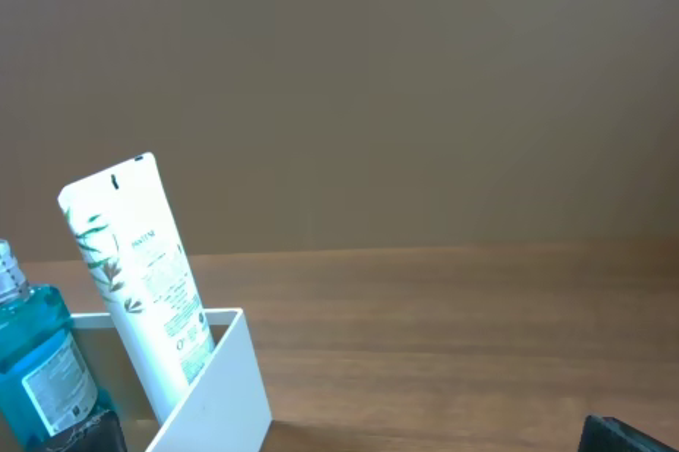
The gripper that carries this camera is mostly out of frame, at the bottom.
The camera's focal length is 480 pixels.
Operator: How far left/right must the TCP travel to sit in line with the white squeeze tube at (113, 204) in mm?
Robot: left by 133 mm
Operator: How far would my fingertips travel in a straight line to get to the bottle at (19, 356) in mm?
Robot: 286 mm
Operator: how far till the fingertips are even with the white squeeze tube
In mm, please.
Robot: 165 mm
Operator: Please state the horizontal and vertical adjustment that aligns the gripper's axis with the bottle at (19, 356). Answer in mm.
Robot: left by 212 mm, down by 101 mm
